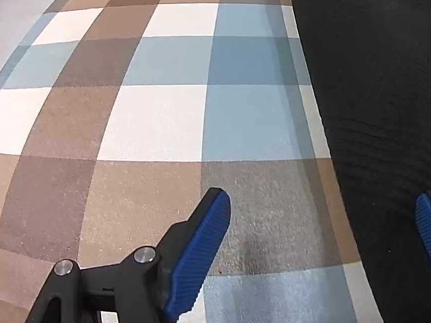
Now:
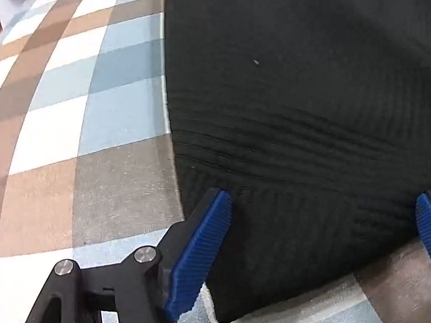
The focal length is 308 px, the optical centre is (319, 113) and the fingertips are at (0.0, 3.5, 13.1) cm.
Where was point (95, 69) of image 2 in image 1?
[211, 54]
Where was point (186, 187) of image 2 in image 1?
[365, 227]
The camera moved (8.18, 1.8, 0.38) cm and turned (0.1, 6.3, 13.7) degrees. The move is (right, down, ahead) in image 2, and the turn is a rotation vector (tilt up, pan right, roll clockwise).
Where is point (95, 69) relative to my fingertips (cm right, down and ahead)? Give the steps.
Same point in image 1: (211, 54)
Lens distortion: too large to triangulate
Depth by eye ≈ 22.6 cm
Right of the camera ≈ -20.6 cm
Down from the camera ≈ -4.1 cm
Offset = (right, down, depth) - fingertips = (-20.6, -4.1, 22.6) - (0.0, 3.5, 13.1) = (-20.6, -7.6, 9.5) cm
Would closing now pinch that exact spot? no
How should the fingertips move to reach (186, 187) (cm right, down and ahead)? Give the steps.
Same point in image 1: (365, 227)
Lens distortion: too large to triangulate
Depth by eye ≈ 13.3 cm
Right of the camera ≈ -6.3 cm
Down from the camera ≈ 3.5 cm
Offset = (right, down, depth) - fingertips = (-6.3, 3.5, 13.3) - (0.0, 3.5, 13.1) = (-6.3, 0.0, 0.2) cm
Would closing now pinch that exact spot? no
